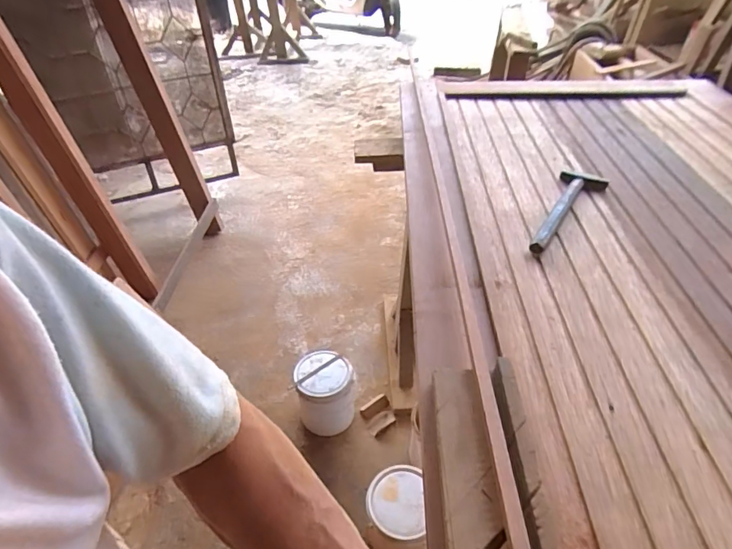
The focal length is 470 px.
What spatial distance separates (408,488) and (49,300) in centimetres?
111.9

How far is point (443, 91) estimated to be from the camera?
4.384 ft

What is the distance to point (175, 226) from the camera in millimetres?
2437

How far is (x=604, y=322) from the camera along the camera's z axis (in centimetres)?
64.5

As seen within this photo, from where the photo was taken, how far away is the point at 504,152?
1.052 metres

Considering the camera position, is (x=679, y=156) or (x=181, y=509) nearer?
(x=679, y=156)

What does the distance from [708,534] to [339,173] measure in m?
2.468

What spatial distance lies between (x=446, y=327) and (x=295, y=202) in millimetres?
2021

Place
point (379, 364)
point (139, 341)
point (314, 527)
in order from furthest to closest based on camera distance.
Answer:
point (379, 364)
point (314, 527)
point (139, 341)

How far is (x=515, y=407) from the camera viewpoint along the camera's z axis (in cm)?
49.3

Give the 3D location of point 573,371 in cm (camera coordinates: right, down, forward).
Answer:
(26.2, 12.2, 58.7)

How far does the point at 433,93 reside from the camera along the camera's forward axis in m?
1.316

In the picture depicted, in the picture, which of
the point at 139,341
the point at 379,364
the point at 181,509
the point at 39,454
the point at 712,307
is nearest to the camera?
the point at 39,454

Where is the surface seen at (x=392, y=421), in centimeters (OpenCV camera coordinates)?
(8.4, 47.0, 149.3)

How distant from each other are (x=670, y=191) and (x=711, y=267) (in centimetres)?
24.3

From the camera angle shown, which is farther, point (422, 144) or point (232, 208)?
point (232, 208)

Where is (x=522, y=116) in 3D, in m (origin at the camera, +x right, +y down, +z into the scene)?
(0.410, -0.413, 1.218)

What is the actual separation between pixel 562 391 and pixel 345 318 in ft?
4.449

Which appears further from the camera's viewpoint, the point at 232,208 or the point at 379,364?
the point at 232,208

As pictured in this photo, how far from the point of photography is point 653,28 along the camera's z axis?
196.6 cm

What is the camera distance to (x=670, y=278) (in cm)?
71.4

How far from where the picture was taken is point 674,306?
26.37 inches

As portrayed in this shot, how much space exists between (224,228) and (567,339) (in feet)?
6.562
